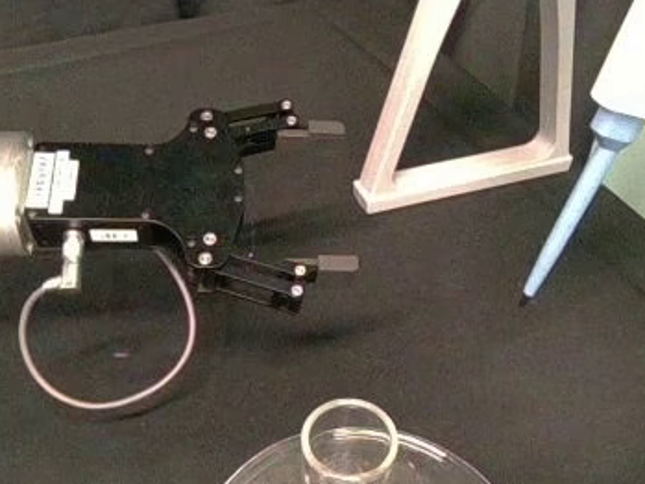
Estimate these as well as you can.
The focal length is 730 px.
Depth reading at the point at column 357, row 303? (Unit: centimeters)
43.9 centimetres
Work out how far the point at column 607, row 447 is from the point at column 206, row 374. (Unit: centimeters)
21.0 centimetres
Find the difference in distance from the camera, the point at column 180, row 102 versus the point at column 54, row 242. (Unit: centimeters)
28.8 centimetres
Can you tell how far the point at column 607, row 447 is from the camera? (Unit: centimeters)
36.9 centimetres
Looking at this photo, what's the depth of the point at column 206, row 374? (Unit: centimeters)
39.2 centimetres
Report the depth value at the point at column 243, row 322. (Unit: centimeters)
42.2 centimetres
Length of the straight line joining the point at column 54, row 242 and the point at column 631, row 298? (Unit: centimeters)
33.3 centimetres
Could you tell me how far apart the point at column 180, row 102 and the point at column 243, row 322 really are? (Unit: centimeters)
26.6 centimetres
